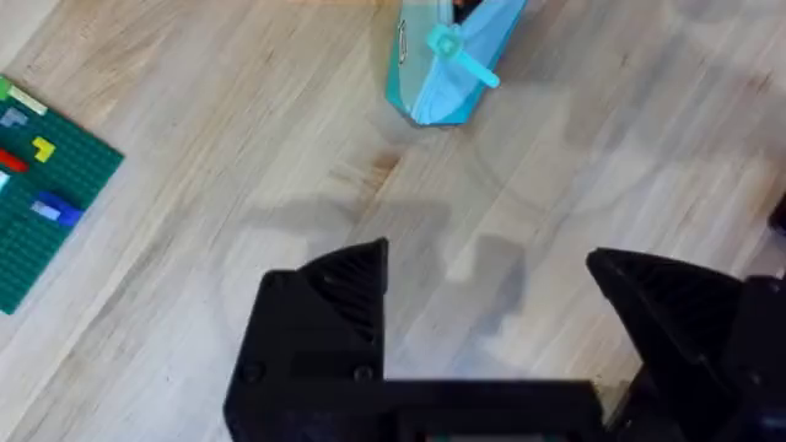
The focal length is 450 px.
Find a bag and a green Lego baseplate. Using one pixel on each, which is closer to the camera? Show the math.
Bag: pixel (451, 38), depth ≈ 30.6 cm
Green Lego baseplate: pixel (71, 173), depth ≈ 37.6 cm
Depths: 30.6 < 37.6
Closer: bag
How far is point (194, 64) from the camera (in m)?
0.39
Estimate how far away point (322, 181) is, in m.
0.39
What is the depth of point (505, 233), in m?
0.40
